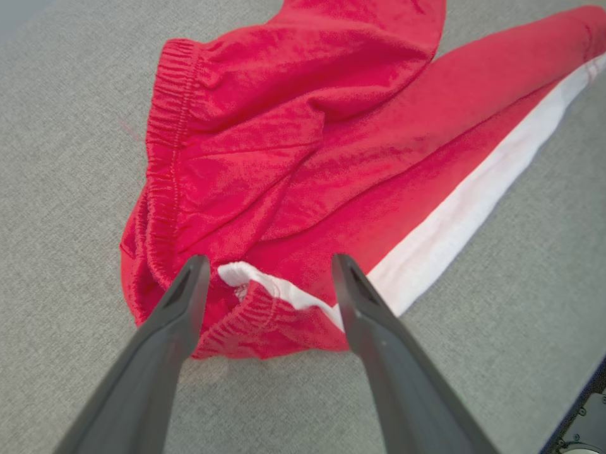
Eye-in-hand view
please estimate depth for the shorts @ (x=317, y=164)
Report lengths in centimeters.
16.8 centimeters
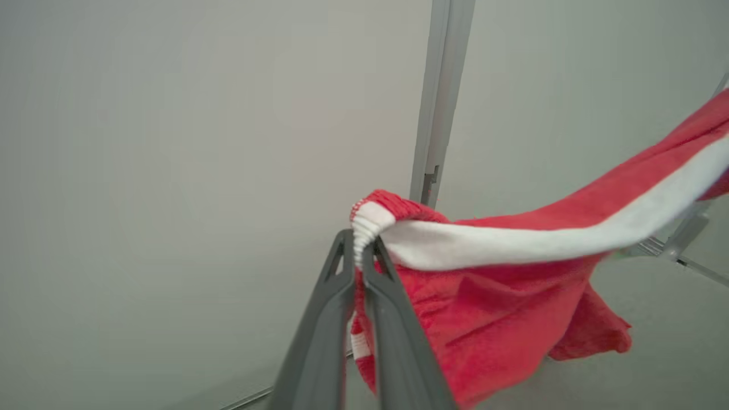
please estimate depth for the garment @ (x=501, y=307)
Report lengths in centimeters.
15.0 centimeters
